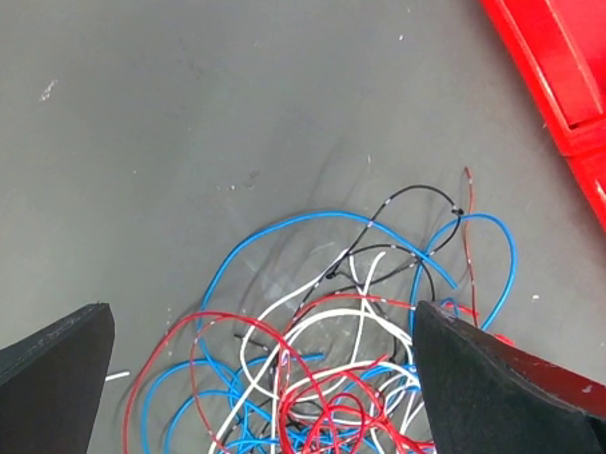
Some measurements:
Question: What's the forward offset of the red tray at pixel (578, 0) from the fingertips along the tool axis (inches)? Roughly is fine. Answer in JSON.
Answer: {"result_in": 9}

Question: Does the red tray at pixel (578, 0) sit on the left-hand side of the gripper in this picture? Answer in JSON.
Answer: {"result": false}

